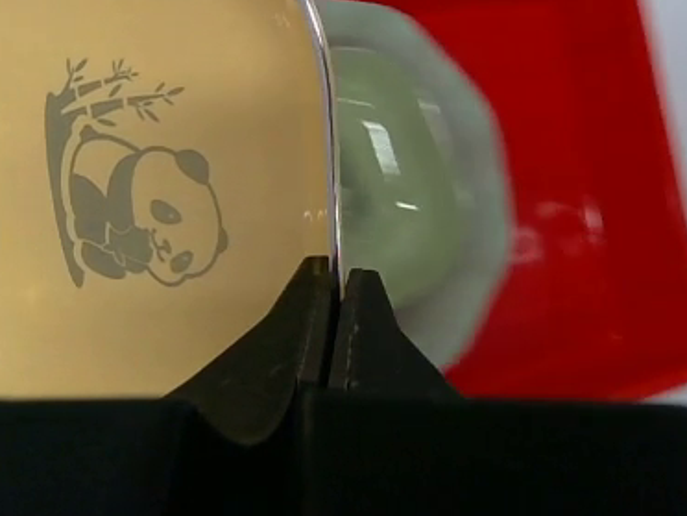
Determine whether the point at <320, 171> is located at a distance greater than 0.35 meters from the camera. Write 1 for yes and 0 for no.
Answer:
0
Checking: how far is the red bin at <593, 117> from the yellow dish at <41, 117>?
Answer:
0.415 meters
Quick one: depth of the red bin at <593, 117>?
Answer:
0.501 meters
From where this photo was taken, how far away is the yellow dish at <41, 117>?
Answer:
0.176 meters
I want the one farther from the camera, the point at <542, 307> or the point at <272, 161>.
Answer:
the point at <542, 307>
